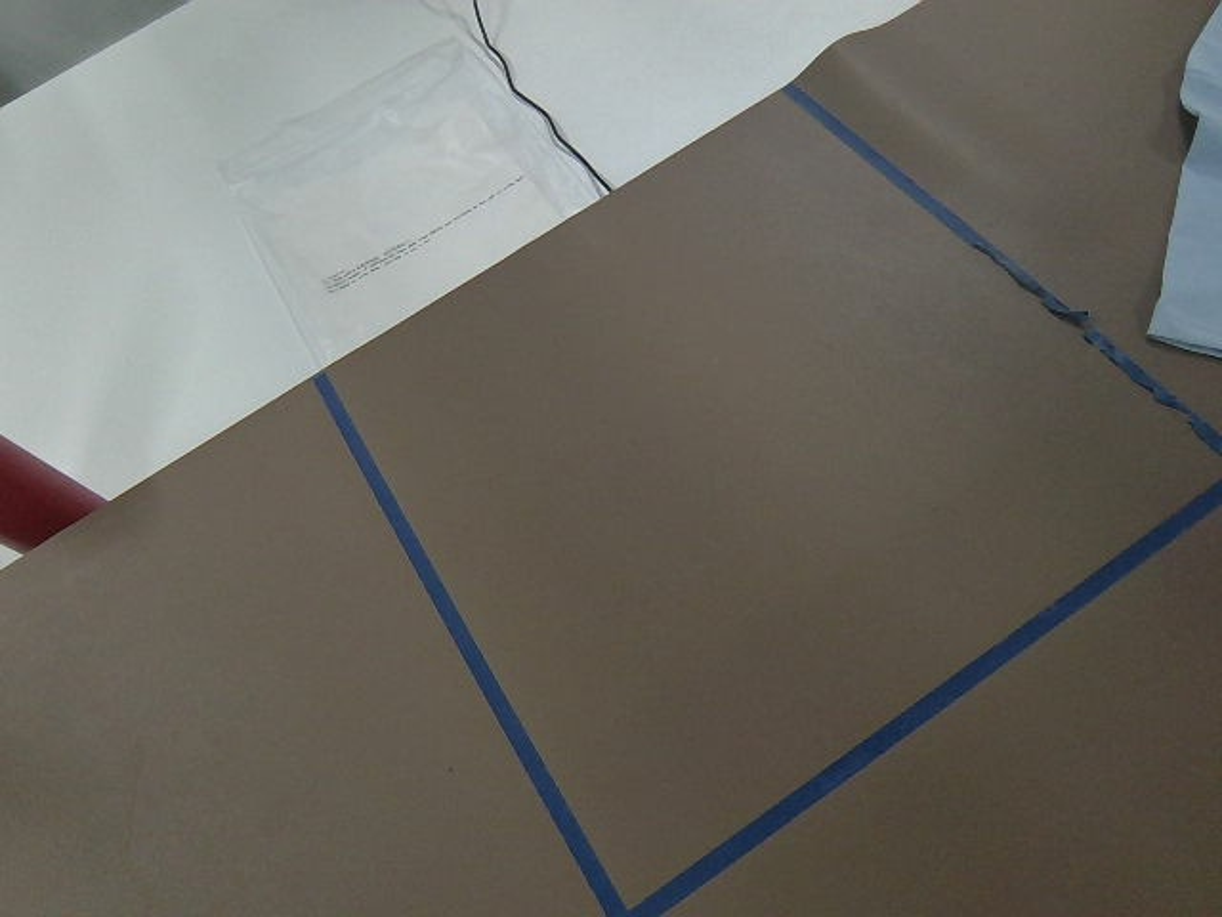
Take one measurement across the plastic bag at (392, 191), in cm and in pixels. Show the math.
Physical size: about 28.7 cm
Edge pixels: (268, 267), (529, 109)
Size in the image = sqrt((529 - 268)^2 + (267 - 109)^2) = 305 px
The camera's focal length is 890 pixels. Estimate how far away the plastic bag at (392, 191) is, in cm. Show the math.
Distance = focal length * physical size / size in the image = 890 * 28.7 / 305 = 83.7 cm
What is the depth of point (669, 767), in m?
0.455
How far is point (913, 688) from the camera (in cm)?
45.2
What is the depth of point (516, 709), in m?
0.483
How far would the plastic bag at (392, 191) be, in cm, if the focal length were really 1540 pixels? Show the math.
Distance = focal length * physical size / size in the image = 1540 * 28.7 / 305 = 144.9 cm
